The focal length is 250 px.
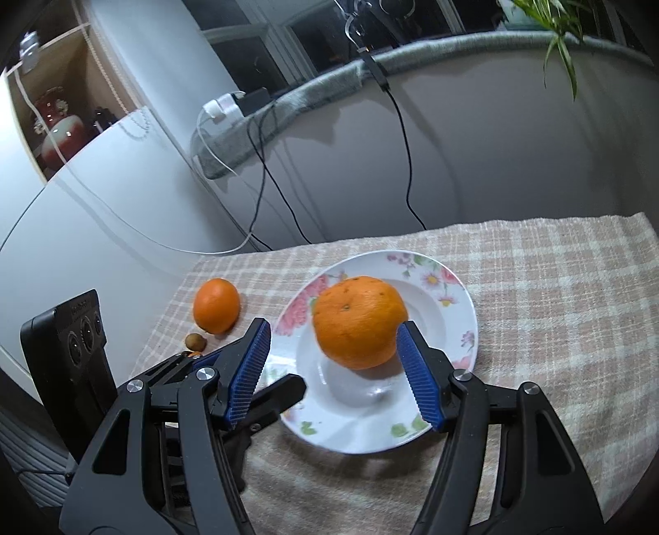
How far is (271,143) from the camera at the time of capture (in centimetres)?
42.8

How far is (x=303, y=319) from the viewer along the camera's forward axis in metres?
0.241

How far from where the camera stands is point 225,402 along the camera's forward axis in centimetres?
6.4

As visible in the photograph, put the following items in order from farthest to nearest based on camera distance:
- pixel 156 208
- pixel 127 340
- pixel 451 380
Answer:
pixel 156 208 > pixel 127 340 > pixel 451 380

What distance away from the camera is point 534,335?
144 millimetres

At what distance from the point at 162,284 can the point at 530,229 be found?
0.643 metres

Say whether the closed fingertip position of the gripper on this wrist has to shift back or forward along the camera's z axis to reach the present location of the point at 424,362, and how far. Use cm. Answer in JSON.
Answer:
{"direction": "back", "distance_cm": 4.7}

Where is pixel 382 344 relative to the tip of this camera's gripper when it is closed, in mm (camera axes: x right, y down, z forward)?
(33, 20, 32)

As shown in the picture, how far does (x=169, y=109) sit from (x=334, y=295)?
24.69 inches

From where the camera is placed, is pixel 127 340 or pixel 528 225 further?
pixel 127 340

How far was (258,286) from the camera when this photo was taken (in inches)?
13.93

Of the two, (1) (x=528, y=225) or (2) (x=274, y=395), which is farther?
(1) (x=528, y=225)

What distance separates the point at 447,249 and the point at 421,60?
24.7cm

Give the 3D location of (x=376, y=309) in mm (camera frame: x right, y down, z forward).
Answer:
(30, 33, 166)

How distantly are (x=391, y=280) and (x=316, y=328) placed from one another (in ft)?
0.286

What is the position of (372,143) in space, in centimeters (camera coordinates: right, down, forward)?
(6.4, -18.6, 37.0)

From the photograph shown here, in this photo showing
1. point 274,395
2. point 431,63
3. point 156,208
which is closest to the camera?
point 274,395

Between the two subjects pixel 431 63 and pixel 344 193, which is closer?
pixel 431 63

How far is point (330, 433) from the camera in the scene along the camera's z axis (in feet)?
0.482

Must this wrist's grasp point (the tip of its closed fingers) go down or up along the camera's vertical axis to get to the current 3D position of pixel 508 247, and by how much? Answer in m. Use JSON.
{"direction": "up", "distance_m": 0.049}

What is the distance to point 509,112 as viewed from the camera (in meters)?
0.242

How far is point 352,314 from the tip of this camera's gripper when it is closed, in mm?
41

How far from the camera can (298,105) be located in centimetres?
33.5

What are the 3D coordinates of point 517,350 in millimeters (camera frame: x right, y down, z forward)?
(141, 68, 145)

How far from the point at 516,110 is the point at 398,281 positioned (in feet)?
0.982

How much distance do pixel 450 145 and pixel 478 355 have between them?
30.2 cm

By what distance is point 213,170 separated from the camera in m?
0.504
